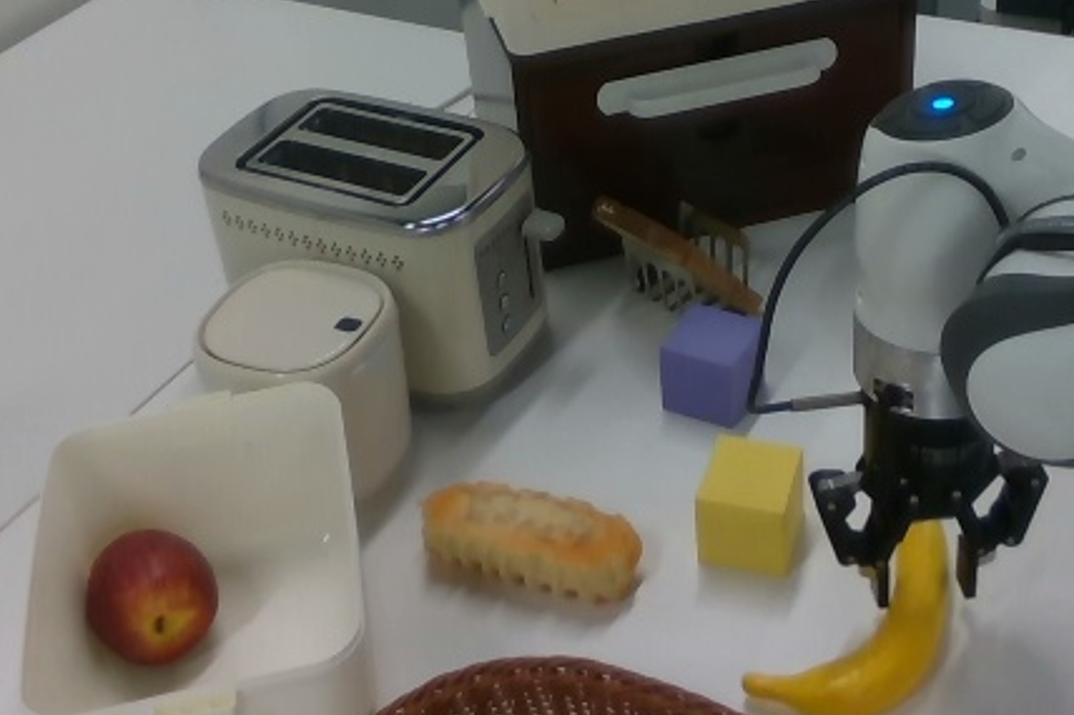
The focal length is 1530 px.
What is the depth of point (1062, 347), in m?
0.68
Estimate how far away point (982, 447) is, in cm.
86.9
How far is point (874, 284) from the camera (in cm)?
82.2
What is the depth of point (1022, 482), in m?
0.92
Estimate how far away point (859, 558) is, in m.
0.94
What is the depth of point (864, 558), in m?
0.94
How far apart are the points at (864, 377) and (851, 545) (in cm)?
13.1
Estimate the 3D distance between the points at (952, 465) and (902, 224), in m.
0.17
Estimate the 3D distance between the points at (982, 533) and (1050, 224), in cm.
27.3
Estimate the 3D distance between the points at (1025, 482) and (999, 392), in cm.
24.7
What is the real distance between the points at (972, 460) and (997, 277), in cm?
18.5
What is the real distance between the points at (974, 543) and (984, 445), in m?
0.10
